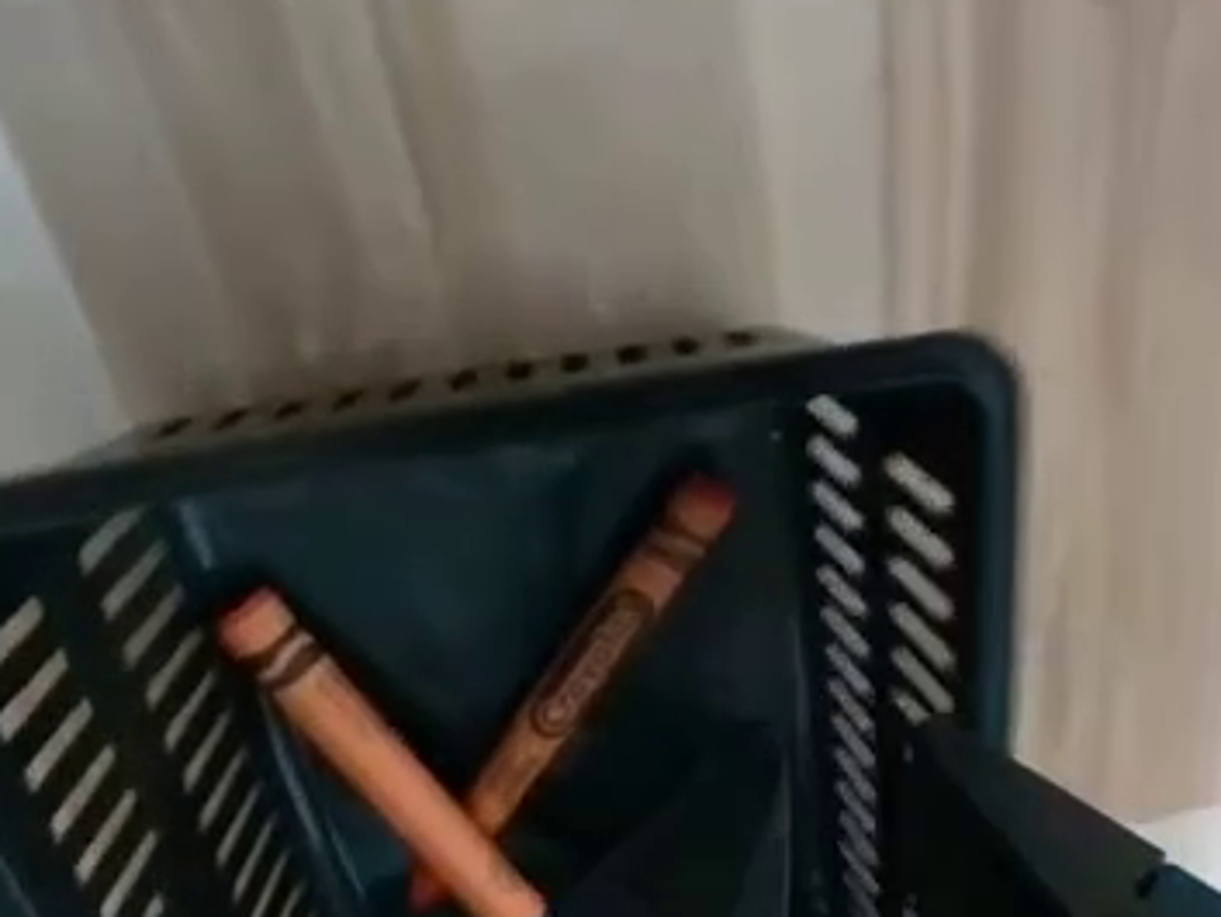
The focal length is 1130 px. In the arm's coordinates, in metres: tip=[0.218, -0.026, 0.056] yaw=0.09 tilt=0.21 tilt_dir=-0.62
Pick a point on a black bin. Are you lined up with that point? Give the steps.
Black bin: pixel (928, 389)
Spot straight below the gripper: (759, 489)
Offset right in the image ≈ 0.009 m
Offset up in the image ≈ 0.031 m
Image right, in the arm's axes = (cos(yaw), sin(yaw)) = (cos(0.09), sin(0.09)) = (0.996, 0.090)
Image up, in the arm's axes = (-sin(yaw), cos(yaw)) = (-0.090, 0.996)
Move = offset right × image right + offset up × image up = 0.009 × (0.996, 0.090) + 0.031 × (-0.090, 0.996) = (0.006, 0.032) m
Target = tip + move = (0.218, -0.026) + (0.006, 0.032) = (0.224, 0.006) m
Length of the move = √(0.006² + 0.032²) = 0.033 m
Lined up (within 0.02 m)? 0.033 ≥ 0.02, so no
